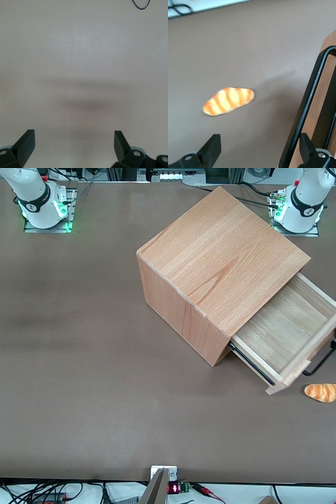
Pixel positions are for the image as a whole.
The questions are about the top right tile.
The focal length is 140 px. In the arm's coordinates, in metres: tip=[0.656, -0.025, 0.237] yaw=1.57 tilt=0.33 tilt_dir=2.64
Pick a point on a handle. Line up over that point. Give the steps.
Handle: at (310, 101)
Where the gripper would land: (250, 114)
Gap right in the picture ≈ 0.053 m
Gap up in the picture ≈ 0.033 m
Picture right, in the arm's axes = (cos(yaw), sin(yaw)) = (cos(1.57), sin(1.57)) = (0.001, 1.000)
Picture up, in the arm's axes = (-sin(yaw), cos(yaw)) = (-1.000, 0.001)
Move = gap right · picture right + gap up · picture up = 0.053 · (0.001, 1.000) + 0.033 · (-1.000, 0.001) = (-0.033, 0.053) m
New position = tip + move = (0.656, -0.025) + (-0.033, 0.053) = (0.623, 0.028) m
Length of the move = √((-0.033)² + 0.053²) = 0.062 m
Already lined up (within 0.02 m)? 0.062 ≥ 0.02, so no
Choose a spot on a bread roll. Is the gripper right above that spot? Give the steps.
Bread roll: at (228, 101)
Where the gripper would land: (250, 114)
Gap right in the picture ≈ -0.061 m
Gap up in the picture ≈ 0.036 m
Picture right, in the arm's axes = (cos(yaw), sin(yaw)) = (cos(1.57), sin(1.57)) = (0.001, 1.000)
Picture up, in the arm's axes = (-sin(yaw), cos(yaw)) = (-1.000, 0.001)
Move = gap right · picture right + gap up · picture up = -0.061 · (0.001, 1.000) + 0.036 · (-1.000, 0.001) = (-0.036, -0.061) m
New position = tip + move = (0.656, -0.025) + (-0.036, -0.061) = (0.620, -0.086) m
Length of the move = √((-0.036)² + (-0.061)²) = 0.071 m
Lined up (within 0.02 m)? 0.071 ≥ 0.02, so no
